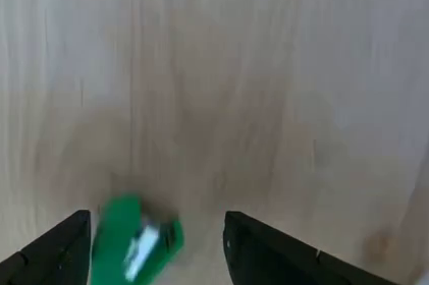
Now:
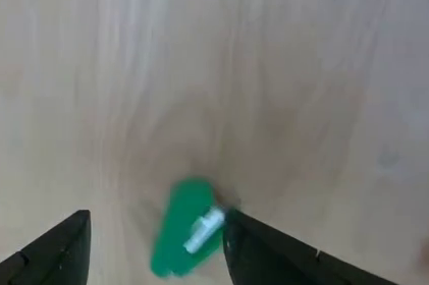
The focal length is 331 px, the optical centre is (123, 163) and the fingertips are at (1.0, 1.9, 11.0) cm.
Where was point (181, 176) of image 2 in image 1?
[102, 193]
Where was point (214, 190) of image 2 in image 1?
[143, 205]
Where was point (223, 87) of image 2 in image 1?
[134, 92]
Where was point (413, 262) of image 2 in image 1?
[358, 260]
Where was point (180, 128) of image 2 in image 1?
[93, 141]
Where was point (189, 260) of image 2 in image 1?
out of view
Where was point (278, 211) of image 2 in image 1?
[217, 221]
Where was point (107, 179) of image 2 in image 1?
[19, 202]
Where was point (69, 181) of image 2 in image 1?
out of view
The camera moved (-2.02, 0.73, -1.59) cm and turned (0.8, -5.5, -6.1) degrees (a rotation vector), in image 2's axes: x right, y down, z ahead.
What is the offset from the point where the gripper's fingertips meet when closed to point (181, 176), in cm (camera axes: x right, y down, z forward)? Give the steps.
In image 1: (102, 193)
Lens distortion: small
Without the rotation = (102, 193) rotated by (-0.8, 5.5, 6.1) degrees = (130, 197)
Shift in x = 130 - 181 = -51 px
Pixels from centre = 130 - 123 = 7 px
Depth = (focal length · move right - pixels from centre · move ahead) / shift = (331 · (-2.02) - 7 · (-1.59)) / (-51) = (-668.62 - (-11.13)) / (-51) = -657.49 / (-51) = 12.9 cm
Right of the camera = (x - centre x) · depth / focal length = (181 - 123) · 12.9 / 331 = 2.3 cm
Down from the camera = (y - centre y) · depth / focal length = (176 - 163) · 12.9 / 331 = 0.5 cm
From the fingertips = (right, down, depth) - fingertips = (2.3, 0.5, 12.9) - (1.0, 1.9, 11.0) = (1.3, -1.4, 1.9) cm
Is that point where the fingertips would close? no
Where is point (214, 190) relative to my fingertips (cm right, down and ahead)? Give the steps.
In image 1: (143, 205)
Lens distortion: small
Without the rotation = (143, 205) rotated by (-0.8, 5.5, 6.1) degrees = (170, 214)
Shift in x = 170 - 214 = -44 px
Pixels from centre = 170 - 123 = 47 px
Depth = (focal length · move right - pixels from centre · move ahead) / shift = (331 · (-2.02) - 47 · (-1.59)) / (-44) = (-668.62 - (-74.73)) / (-44) = -593.89 / (-44) = 13.5 cm
Right of the camera = (x - centre x) · depth / focal length = (214 - 123) · 13.5 / 331 = 3.7 cm
Down from the camera = (y - centre y) · depth / focal length = (190 - 163) · 13.5 / 331 = 1.1 cm
From the fingertips = (right, down, depth) - fingertips = (3.7, 1.1, 13.5) - (1.0, 1.9, 11.0) = (2.7, -0.8, 2.5) cm
Is that point where the fingertips would close? no
